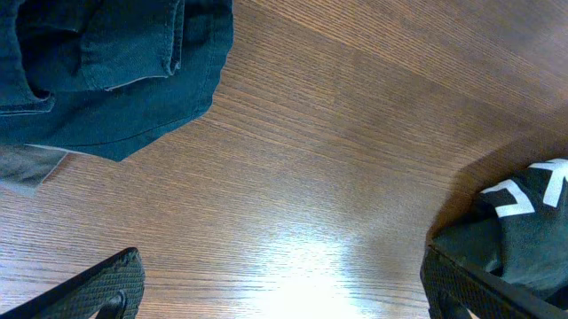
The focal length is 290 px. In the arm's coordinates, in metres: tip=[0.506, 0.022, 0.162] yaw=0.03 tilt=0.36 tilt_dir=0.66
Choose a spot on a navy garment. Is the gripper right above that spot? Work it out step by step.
Navy garment: pixel (125, 69)
Where the gripper would land: (228, 152)
Error right in the image ≈ -0.053 m
Error up in the image ≈ 0.064 m
Image right, in the arm's axes = (cos(yaw), sin(yaw)) = (cos(0.03), sin(0.03)) = (1.000, 0.030)
Image up, in the arm's axes = (-sin(yaw), cos(yaw)) = (-0.030, 1.000)
Move = error right × image right + error up × image up = -0.053 × (1.000, 0.030) + 0.064 × (-0.030, 1.000) = (-0.055, 0.062) m
New position = tip + move = (0.506, 0.022) + (-0.055, 0.062) = (0.451, 0.084) m
Distance to move = √((-0.055)² + 0.062²) = 0.083 m
Lined up (within 0.02 m)? 0.083 ≥ 0.02, so no
